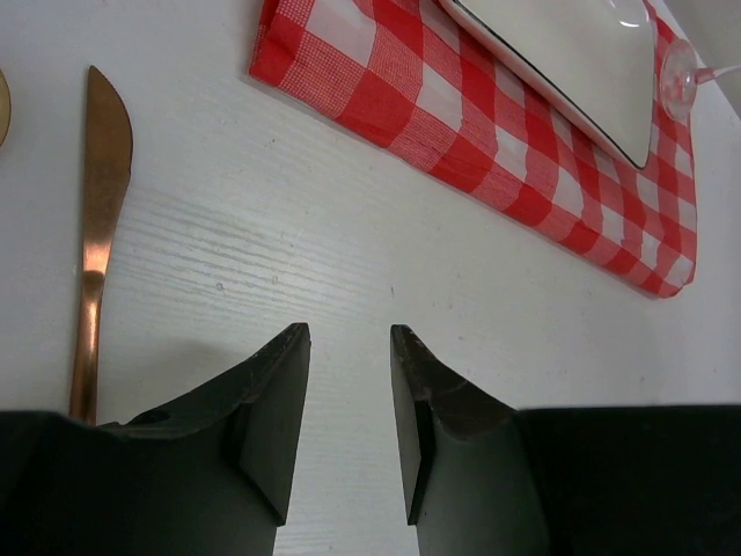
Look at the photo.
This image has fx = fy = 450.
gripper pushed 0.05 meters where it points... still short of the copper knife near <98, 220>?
No

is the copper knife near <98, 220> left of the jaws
Yes

